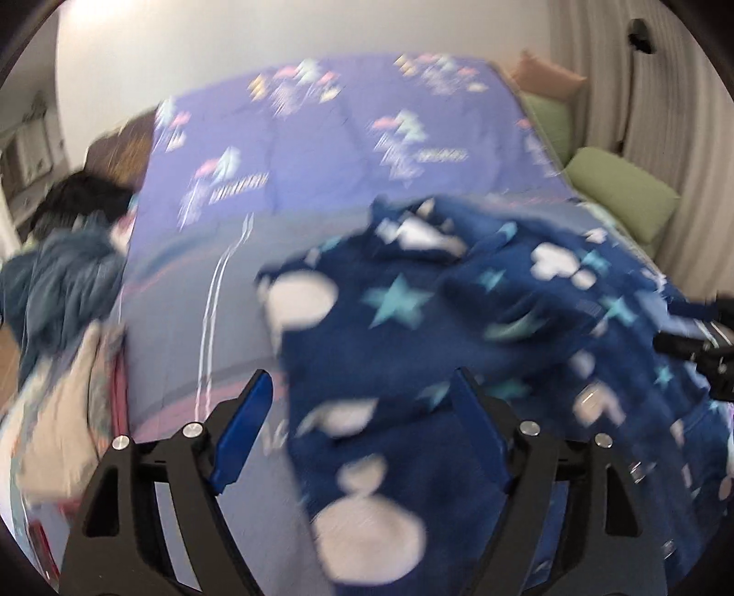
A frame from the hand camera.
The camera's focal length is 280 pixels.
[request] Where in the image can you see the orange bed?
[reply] No orange bed in view.
[request] Measure how far the spot at pixel column 373, row 183 and the spot at pixel column 266, row 68 are from each other. Answer in inches. No need to be exact. Say it as you would aloud.
[reply] Thirty-one inches.
